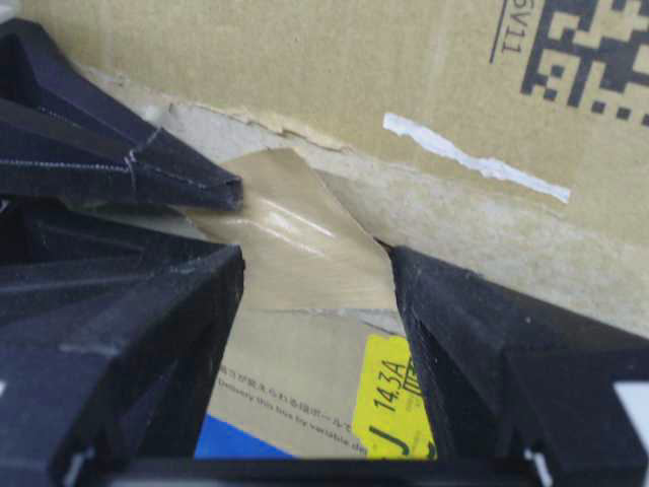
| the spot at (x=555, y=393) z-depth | 71 millimeters |
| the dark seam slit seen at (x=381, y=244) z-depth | 155 millimeters |
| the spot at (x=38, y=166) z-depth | 140 millimeters |
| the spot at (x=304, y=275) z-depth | 164 millimeters |
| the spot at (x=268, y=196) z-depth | 160 millimeters |
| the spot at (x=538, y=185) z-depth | 135 millimeters |
